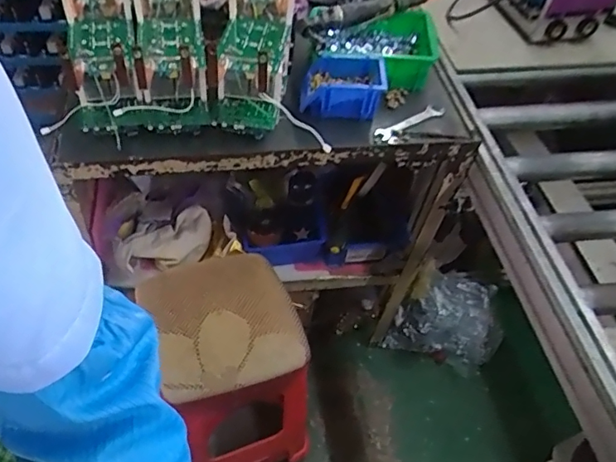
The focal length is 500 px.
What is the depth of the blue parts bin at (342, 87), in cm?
95.2
